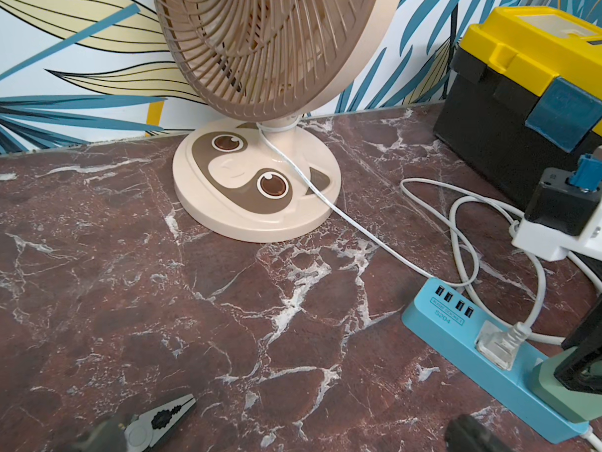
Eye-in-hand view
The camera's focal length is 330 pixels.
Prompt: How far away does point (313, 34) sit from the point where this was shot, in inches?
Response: 9.4 in

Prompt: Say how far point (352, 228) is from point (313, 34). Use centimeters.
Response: 22.8 cm

